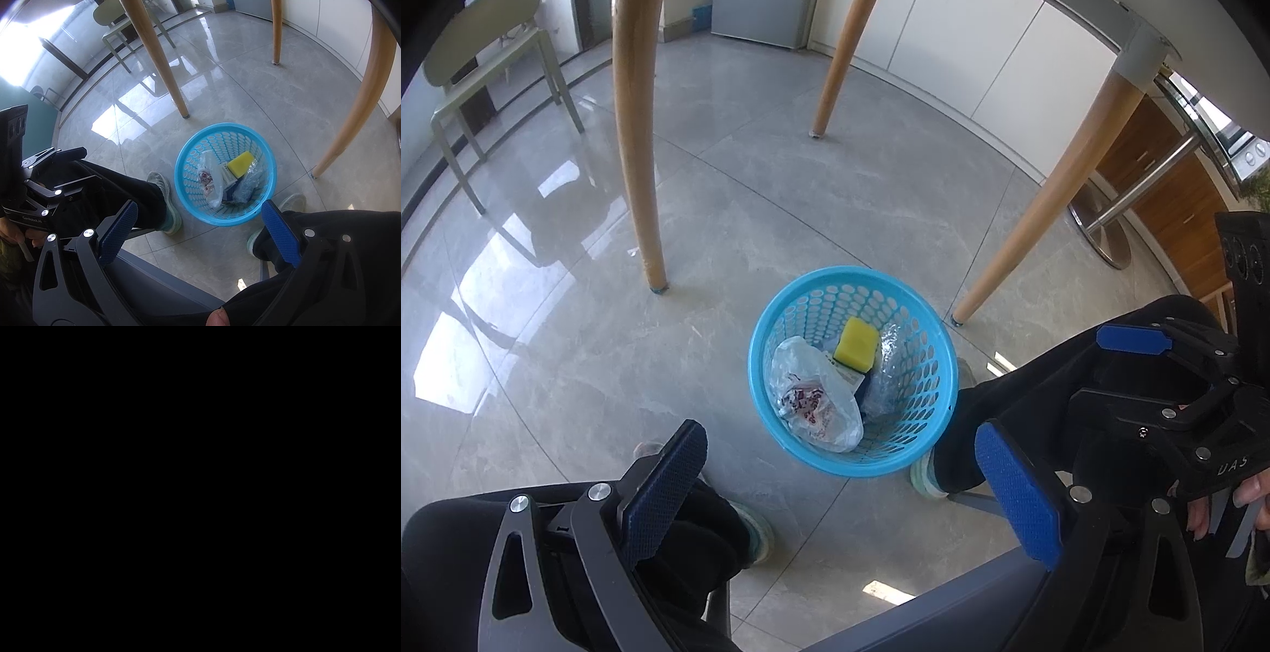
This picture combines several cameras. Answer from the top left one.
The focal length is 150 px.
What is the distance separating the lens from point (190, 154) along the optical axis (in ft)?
1.491

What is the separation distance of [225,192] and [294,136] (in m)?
0.398

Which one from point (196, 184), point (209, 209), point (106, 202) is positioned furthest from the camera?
point (196, 184)

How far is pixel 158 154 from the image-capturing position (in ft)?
2.500

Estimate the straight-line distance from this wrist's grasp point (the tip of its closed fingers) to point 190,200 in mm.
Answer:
296

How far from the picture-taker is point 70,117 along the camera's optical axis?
1394 mm

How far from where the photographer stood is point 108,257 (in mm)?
66

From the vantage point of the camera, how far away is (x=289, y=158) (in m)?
0.566

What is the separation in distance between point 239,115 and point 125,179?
555 millimetres

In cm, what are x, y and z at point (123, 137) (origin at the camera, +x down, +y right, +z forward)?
(-13.3, -48.5, 88.8)

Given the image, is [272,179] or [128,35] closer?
[272,179]

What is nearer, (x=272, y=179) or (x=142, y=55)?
(x=272, y=179)

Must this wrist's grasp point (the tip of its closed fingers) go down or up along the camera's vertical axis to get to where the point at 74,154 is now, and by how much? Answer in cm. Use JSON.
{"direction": "up", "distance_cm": 4.2}

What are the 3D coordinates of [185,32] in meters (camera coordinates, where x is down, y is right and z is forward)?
(-1.204, -0.133, 1.112)

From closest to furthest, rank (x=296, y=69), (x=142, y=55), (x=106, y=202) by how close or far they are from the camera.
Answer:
(x=106, y=202), (x=296, y=69), (x=142, y=55)

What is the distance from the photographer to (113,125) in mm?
962

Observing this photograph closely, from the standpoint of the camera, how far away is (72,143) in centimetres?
114.4

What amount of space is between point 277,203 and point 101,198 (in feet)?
1.939

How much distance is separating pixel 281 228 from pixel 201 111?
73.7cm

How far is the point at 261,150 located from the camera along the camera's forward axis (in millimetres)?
396

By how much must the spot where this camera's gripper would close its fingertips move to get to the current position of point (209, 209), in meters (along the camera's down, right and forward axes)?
(0.115, 0.028, 0.314)

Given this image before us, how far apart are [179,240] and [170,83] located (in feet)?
2.092

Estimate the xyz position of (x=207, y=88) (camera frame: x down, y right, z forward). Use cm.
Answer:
(-39.4, 4.0, 80.0)

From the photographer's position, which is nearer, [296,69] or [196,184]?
[196,184]

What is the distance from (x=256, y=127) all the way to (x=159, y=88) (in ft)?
2.172

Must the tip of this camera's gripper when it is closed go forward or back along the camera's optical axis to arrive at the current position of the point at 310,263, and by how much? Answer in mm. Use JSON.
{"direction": "back", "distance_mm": 84}

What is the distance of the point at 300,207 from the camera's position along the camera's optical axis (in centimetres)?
45.1
